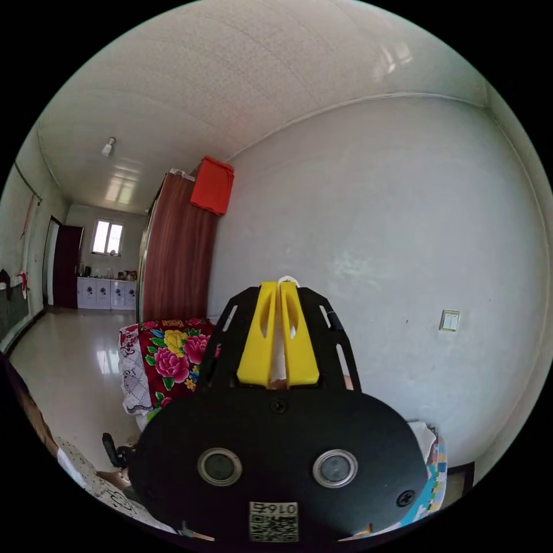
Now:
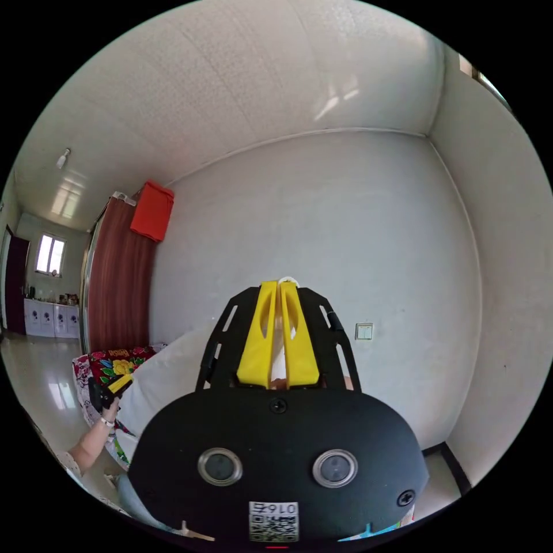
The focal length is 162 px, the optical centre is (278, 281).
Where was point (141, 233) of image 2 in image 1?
[202, 206]
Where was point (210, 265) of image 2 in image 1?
[278, 235]
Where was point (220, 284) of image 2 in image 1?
[290, 256]
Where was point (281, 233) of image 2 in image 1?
[361, 198]
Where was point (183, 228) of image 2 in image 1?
[247, 199]
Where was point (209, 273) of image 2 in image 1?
[277, 243]
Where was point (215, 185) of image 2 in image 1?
[279, 154]
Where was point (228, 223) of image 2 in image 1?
[298, 190]
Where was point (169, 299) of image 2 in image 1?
[231, 272]
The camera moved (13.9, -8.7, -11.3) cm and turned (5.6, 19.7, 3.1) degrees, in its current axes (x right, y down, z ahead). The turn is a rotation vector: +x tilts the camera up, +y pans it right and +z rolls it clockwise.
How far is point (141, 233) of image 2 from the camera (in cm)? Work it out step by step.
Same point in image 1: (202, 206)
Lens distortion: too large to triangulate
Depth by eye ≈ 128.3 cm
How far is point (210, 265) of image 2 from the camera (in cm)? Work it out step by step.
Same point in image 1: (278, 235)
Lens distortion: small
With the camera's turn undone = (278, 235) rotated by (-5.6, -19.7, -3.1) degrees = (218, 251)
Shift in y = 251 - 265 = -14 px
Pixels from centre = 251 - 281 = -30 px
Depth = (focal length × move down - pixels from centre × move ahead) / shift = (162 × (-8.7) - (-30) × (-11.3)) / (-14) = (-1409.4 - 339) / (-14) = -1748.4 / (-14) = 124.9 cm
